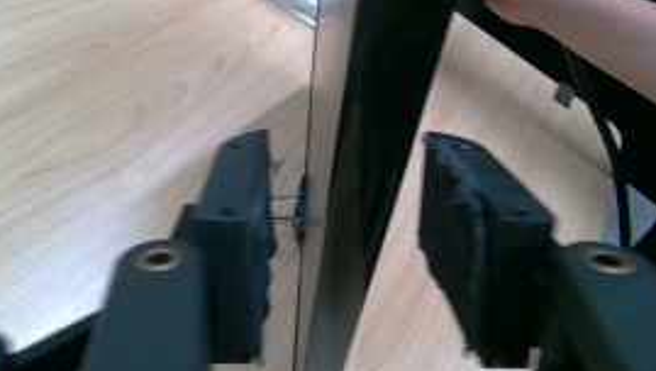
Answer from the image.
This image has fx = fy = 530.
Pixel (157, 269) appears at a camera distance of 69 mm.
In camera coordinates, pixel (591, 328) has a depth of 64 mm.
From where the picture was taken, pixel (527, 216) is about 80 mm away.
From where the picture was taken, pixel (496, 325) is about 85 mm away.
